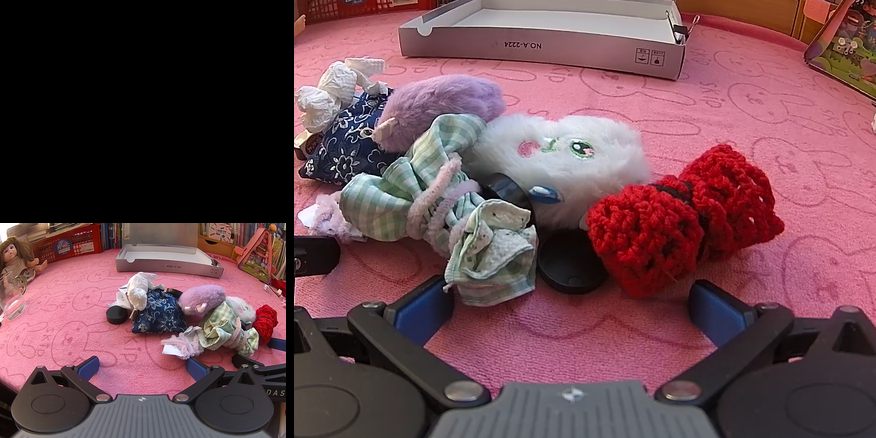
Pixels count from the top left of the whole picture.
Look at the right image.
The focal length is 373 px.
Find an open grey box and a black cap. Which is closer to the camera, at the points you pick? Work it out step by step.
Open grey box: pixel (543, 30), depth ≈ 31.9 cm
Black cap: pixel (573, 264), depth ≈ 15.8 cm
Comparison: 15.8 < 31.9
Answer: black cap
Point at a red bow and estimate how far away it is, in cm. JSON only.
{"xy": [683, 215], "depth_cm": 13.7}
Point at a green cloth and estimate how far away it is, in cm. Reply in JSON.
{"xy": [443, 195], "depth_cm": 14.3}
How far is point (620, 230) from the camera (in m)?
0.137
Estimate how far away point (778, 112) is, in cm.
29.7
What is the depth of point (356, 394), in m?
0.049
